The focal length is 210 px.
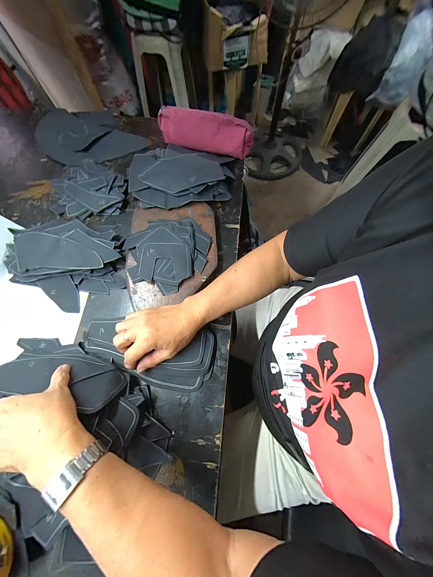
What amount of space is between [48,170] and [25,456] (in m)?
0.601

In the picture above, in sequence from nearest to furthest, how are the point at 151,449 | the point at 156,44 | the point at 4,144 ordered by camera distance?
the point at 151,449
the point at 4,144
the point at 156,44

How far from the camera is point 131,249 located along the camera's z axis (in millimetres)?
408

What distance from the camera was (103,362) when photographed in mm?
341

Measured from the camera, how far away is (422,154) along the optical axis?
6.68 inches

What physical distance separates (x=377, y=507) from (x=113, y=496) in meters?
0.222

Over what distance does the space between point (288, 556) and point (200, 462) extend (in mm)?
159

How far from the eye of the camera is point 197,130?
486 mm

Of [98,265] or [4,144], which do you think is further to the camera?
[4,144]

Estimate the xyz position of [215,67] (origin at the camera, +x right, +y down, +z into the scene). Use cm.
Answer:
(-0.4, -127.9, 120.7)

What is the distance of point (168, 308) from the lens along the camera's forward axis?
34.7 cm

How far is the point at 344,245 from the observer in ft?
0.784

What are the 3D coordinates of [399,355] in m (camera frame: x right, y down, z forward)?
(0.142, 0.052, 0.162)

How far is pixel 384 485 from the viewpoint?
0.153 m

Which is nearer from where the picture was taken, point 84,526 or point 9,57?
point 84,526

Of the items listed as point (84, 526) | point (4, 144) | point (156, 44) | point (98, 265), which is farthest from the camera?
point (156, 44)

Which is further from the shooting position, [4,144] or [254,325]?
[4,144]

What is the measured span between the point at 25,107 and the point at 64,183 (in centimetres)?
171.9

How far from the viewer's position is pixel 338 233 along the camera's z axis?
0.815 ft

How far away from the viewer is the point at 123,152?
53.7cm

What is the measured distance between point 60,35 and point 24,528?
66.88 inches

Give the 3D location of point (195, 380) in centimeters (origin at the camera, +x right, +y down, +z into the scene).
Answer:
(-3.5, 15.2, 34.4)

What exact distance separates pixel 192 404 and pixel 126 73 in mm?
2158
